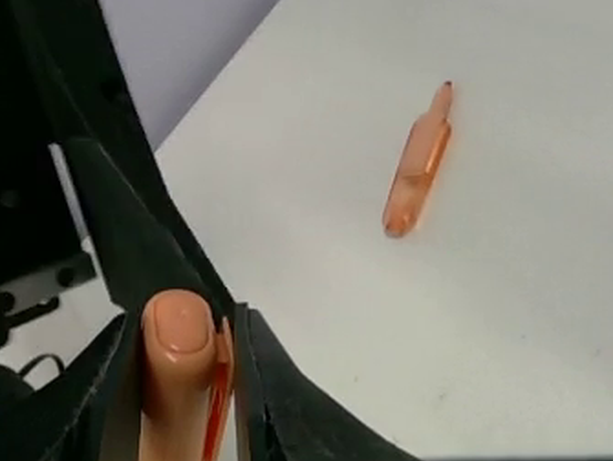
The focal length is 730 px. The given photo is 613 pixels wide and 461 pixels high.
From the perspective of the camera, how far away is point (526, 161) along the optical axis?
0.446 meters

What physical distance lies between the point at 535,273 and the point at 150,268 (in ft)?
0.921

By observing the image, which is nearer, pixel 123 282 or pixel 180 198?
pixel 123 282

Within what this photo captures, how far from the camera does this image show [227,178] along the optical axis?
62.4cm

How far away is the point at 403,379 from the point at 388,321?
0.040 m

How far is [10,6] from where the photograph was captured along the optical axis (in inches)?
7.41

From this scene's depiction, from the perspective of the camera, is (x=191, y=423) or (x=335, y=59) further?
(x=335, y=59)

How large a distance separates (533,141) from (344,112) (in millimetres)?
166

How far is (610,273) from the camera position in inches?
15.00

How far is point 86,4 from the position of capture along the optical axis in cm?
19.1

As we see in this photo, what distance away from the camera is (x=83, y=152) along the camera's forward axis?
0.182m

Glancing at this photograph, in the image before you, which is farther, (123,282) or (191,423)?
(123,282)

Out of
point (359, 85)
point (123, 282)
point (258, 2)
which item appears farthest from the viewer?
point (258, 2)

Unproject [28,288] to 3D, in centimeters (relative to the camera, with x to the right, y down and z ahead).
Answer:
(-8.1, 1.7, 20.3)

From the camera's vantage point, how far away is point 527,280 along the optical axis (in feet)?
1.329

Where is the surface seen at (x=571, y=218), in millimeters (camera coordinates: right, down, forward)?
(141, -6, 409)

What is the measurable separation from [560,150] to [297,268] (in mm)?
187

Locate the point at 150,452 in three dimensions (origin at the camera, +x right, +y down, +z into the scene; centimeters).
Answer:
(-3.3, 4.7, 15.1)

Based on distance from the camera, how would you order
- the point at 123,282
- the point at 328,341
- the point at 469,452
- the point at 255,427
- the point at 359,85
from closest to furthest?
the point at 255,427, the point at 123,282, the point at 469,452, the point at 328,341, the point at 359,85

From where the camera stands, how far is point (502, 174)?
451mm

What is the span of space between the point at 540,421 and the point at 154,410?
268 mm

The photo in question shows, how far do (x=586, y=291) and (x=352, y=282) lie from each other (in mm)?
148

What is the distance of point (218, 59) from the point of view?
752mm
